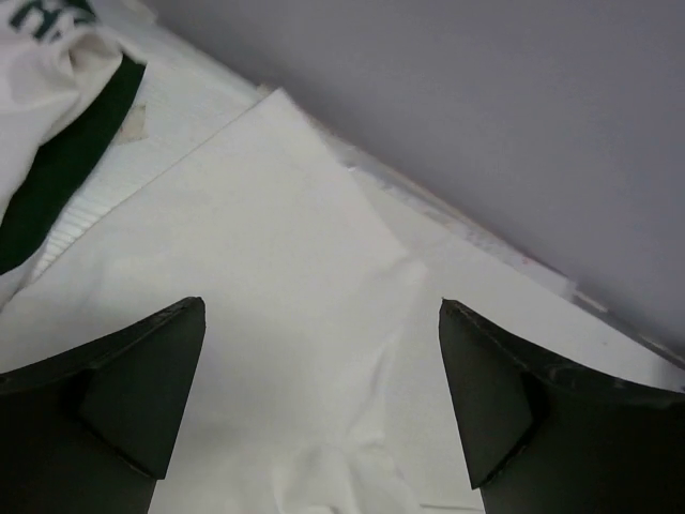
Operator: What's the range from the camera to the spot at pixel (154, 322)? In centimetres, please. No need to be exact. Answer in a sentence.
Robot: The z-distance from the camera to the spot at pixel (154, 322) is 12cm.
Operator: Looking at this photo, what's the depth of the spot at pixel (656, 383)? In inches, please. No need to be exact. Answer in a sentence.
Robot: In this image, the depth of the spot at pixel (656, 383) is roughly 20in.
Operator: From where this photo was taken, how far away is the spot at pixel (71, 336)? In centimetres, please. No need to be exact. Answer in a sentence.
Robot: The range from the camera to the spot at pixel (71, 336) is 22cm.
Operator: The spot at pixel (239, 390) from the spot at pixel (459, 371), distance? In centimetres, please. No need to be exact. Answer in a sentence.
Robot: The estimated distance from the spot at pixel (459, 371) to the spot at pixel (239, 390) is 18cm.
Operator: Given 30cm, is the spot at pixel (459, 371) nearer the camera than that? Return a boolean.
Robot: True
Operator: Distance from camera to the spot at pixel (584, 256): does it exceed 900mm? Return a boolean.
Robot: False
